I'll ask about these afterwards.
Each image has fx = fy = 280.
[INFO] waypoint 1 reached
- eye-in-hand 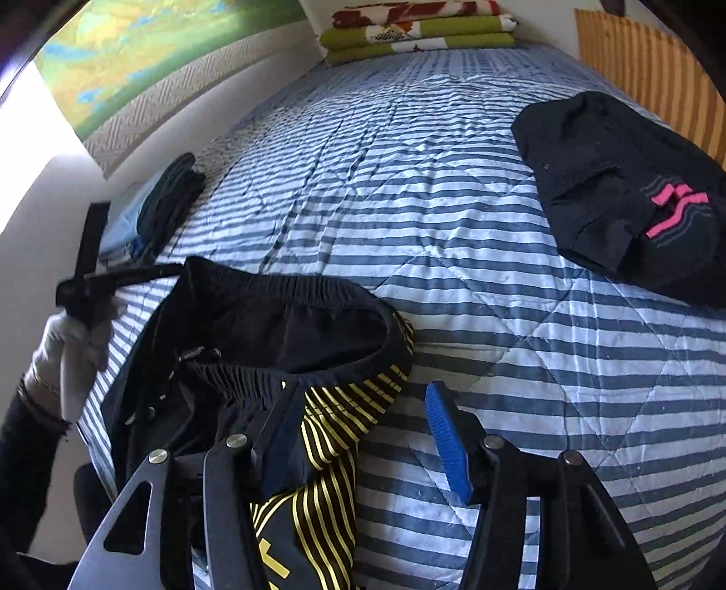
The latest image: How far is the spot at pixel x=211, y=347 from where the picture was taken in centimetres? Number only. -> 25.5
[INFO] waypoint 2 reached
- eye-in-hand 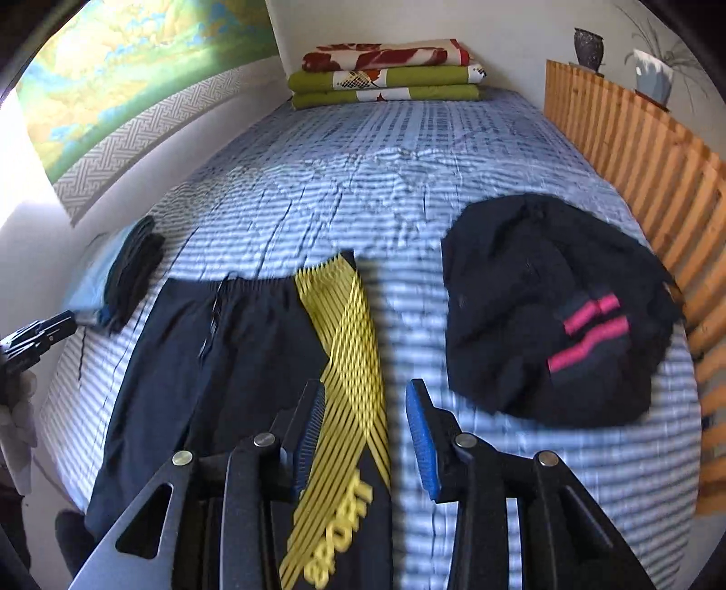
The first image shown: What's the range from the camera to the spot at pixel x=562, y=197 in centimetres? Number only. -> 18.3
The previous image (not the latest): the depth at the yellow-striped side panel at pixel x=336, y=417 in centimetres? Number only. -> 14.2
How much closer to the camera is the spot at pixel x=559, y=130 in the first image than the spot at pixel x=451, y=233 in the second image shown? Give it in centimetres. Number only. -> 14.5
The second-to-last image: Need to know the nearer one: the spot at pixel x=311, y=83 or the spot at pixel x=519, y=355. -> spot at pixel x=519, y=355
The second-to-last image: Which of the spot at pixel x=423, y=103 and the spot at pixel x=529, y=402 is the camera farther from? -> spot at pixel x=423, y=103
